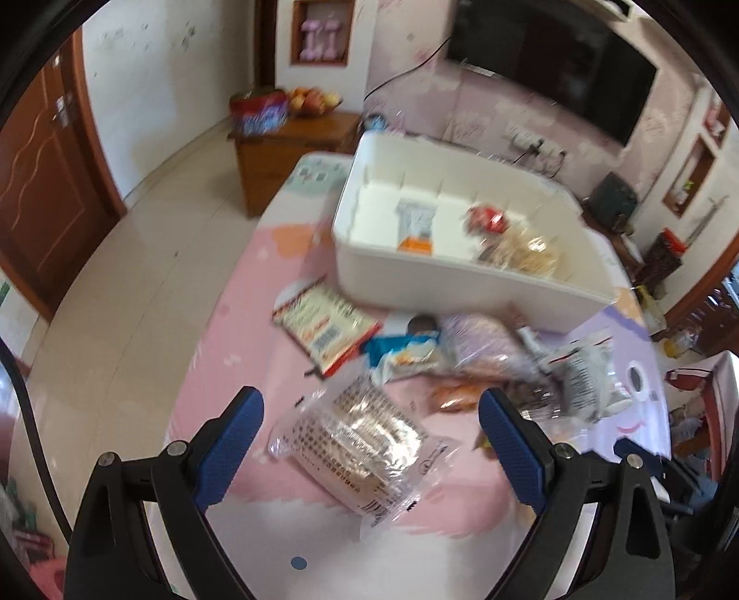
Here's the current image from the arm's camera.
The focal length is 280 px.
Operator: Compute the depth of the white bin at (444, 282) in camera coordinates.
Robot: ~23.2 cm.
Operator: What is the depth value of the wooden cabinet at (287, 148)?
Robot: ~94.4 cm.
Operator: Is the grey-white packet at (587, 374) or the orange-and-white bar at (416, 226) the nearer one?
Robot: The grey-white packet.
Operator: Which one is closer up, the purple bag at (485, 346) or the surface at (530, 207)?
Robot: The purple bag at (485, 346).
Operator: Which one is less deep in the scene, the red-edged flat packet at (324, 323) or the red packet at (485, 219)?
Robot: The red-edged flat packet.
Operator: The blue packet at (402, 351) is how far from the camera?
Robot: ~23.2 cm.
